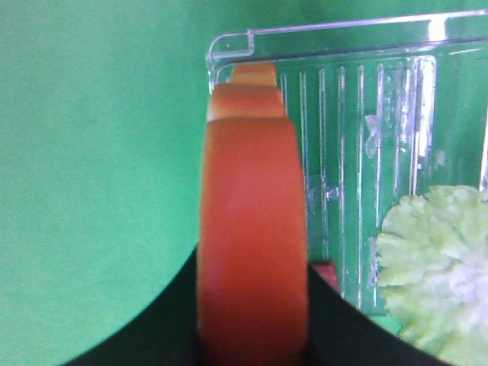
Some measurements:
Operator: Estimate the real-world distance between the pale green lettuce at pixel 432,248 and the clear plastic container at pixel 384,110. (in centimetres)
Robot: 8.3 cm
